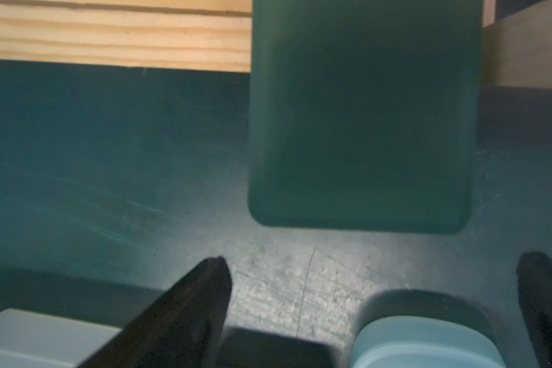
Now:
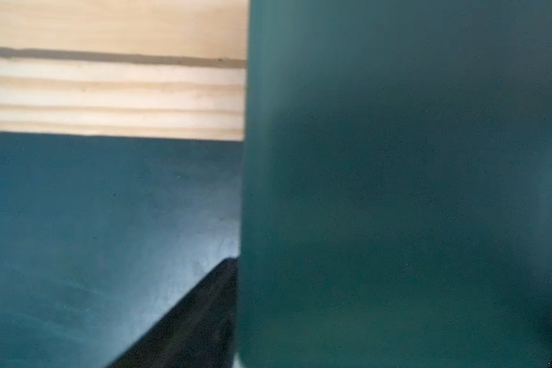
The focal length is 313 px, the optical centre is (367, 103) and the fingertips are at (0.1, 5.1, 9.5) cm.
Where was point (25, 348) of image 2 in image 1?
[79, 246]
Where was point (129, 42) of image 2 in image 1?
out of view
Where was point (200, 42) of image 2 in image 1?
out of view
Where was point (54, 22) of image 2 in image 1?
out of view
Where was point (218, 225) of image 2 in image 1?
[228, 150]
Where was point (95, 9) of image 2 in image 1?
out of view
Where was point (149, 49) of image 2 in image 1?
[174, 4]
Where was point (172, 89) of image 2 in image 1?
[191, 33]
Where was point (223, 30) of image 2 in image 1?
out of view
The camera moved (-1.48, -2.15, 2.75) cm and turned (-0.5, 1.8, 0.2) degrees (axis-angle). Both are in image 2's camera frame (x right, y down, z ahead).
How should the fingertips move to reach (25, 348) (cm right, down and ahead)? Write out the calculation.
Match in image 1: (79, 246)
Lens distortion: small
With the camera's turn undone = (79, 246) rotated by (0.5, -1.8, -0.2) degrees = (62, 248)
Parallax in y = 248 - 348 = -100 px
Pixels from centre = 248 - 103 = 145 px
Depth = (focal length * move down - pixels from centre * move ahead) / parallax = (313 * (-2.15) - 145 * 2.75) / (-100) = (-672.95 - 398.75) / (-100) = -1071.7 / (-100) = 10.7 cm
Right of the camera ≈ -11.7 cm
Down from the camera ≈ 7.8 cm
From the fingertips = (right, down, depth) - fingertips = (-11.7, 7.8, 10.7) - (0.1, 5.1, 9.5) = (-11.8, 2.7, 1.2) cm
Would closing now pinch that exact spot? no
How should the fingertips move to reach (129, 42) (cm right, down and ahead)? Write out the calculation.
Match in image 1: out of view, so can't triangulate
Depth ≈ 8.9 cm
Right of the camera = (x - centre x) * depth / focal length = (129 - 367) * 8.9 / 313 = -6.8 cm
Down from the camera = (y - centre y) * depth / focal length = (42 - 103) * 8.9 / 313 = -1.7 cm
From the fingertips = (right, down, depth) - fingertips = (-6.8, -1.7, 8.9) - (0.1, 5.1, 9.5) = (-6.9, -6.8, -0.6) cm
Would closing now pinch that exact spot? no
